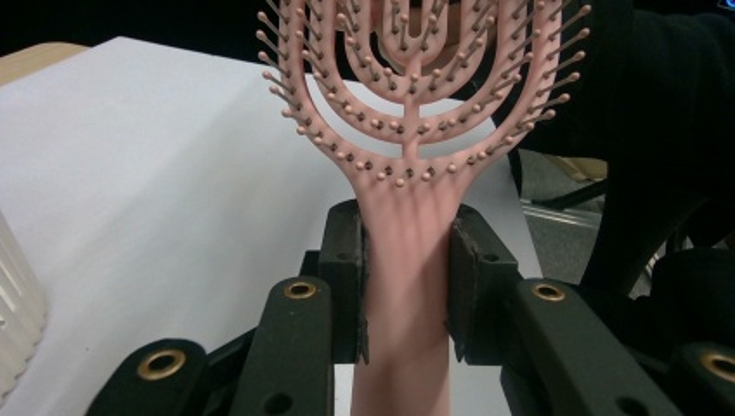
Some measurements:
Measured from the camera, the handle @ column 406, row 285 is 89 millimeters away.
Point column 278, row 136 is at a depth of 365 millimeters.
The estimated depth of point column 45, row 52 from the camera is 460 millimeters.
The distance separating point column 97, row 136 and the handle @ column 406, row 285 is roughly 350 millimeters.
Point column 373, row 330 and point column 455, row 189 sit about 39 millimeters from each other.
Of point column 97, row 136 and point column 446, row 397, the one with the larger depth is point column 97, row 136.
